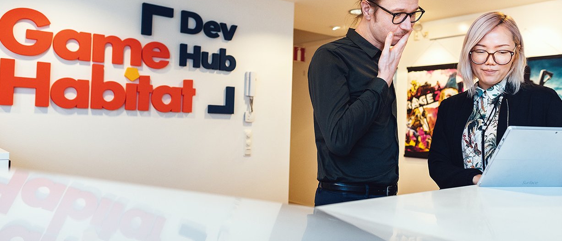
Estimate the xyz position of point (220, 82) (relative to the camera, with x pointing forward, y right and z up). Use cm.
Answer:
(438, -59, 37)

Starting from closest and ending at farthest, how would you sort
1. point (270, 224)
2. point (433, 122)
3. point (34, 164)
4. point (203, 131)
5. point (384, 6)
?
point (270, 224)
point (384, 6)
point (34, 164)
point (203, 131)
point (433, 122)

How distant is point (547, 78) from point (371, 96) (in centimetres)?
413

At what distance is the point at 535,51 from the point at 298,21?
9.29 feet

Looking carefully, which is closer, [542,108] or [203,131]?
[542,108]

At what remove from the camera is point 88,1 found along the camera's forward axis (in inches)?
142

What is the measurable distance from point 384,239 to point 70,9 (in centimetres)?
383

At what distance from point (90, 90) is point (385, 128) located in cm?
288

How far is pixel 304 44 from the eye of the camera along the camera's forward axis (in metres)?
7.43

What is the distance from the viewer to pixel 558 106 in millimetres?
1655

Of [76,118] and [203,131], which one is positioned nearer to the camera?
[76,118]

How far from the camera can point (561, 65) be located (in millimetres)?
4457

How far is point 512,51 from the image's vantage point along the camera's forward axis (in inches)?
69.1

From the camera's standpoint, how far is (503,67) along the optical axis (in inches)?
68.3

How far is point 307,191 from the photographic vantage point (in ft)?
23.7

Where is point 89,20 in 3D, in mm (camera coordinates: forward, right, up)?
(3620, -1537, 804)

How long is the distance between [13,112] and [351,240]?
12.1 feet

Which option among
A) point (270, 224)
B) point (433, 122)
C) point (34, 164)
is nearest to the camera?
point (270, 224)

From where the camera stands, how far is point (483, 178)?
1215mm

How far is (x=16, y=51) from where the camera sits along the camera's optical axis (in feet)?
10.8

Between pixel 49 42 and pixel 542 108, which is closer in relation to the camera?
pixel 542 108

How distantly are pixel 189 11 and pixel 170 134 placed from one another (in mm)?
1161

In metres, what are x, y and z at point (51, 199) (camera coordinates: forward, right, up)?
(0.22, -0.11, -0.04)
